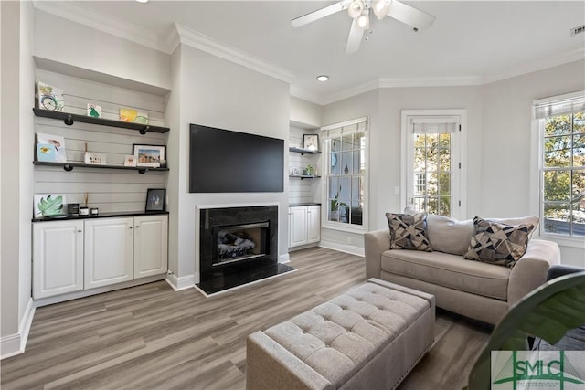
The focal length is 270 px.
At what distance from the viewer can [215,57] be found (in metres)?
3.27

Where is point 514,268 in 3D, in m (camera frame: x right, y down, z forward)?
(1.75, 0.58, 2.09)

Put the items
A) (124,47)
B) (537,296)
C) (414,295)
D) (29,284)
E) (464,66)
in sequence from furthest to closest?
(464,66) > (124,47) > (29,284) > (414,295) > (537,296)

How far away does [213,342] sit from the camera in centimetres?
200

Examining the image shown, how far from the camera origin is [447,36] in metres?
3.06

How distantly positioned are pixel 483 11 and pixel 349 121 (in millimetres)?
2304

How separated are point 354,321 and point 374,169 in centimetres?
319

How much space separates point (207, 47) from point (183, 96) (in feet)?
2.28

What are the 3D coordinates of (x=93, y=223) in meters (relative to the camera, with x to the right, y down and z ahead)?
(-2.05, 0.29, 2.73)

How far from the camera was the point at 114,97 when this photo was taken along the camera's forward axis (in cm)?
311

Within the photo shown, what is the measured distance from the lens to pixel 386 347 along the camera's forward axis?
1384 millimetres

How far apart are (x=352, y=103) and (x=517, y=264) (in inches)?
136

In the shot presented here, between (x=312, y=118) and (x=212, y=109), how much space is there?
2258 mm

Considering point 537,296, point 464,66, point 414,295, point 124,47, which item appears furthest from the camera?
point 464,66

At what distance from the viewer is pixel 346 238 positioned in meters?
4.75

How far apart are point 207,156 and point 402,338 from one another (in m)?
2.69

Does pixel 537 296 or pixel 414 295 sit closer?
pixel 537 296

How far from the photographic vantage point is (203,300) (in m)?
2.73

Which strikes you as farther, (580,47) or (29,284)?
(580,47)

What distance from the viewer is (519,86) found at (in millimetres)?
3678

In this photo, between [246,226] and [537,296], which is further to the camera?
[246,226]

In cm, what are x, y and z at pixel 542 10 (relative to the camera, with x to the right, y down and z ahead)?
(244, -180, 258)

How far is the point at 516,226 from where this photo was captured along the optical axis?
94.3 inches
